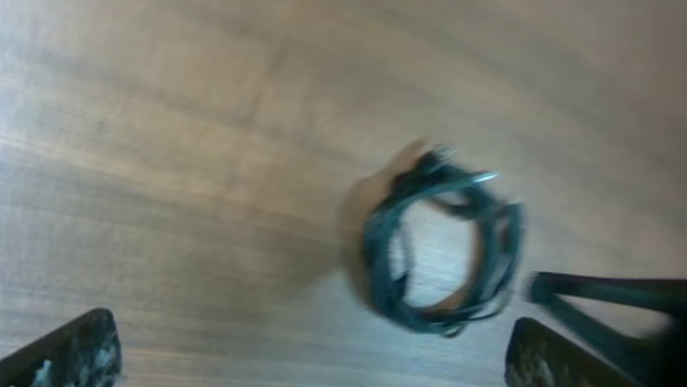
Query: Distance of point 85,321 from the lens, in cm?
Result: Maybe 8.2 centimeters.
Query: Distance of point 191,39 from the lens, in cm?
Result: Maybe 25.2 centimeters.
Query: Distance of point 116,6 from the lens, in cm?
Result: Maybe 23.2 centimeters.
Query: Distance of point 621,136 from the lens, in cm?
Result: Maybe 43.7 centimeters.
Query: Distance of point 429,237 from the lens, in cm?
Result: Maybe 33.9 centimeters.
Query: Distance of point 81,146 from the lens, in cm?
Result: Maybe 23.0 centimeters.
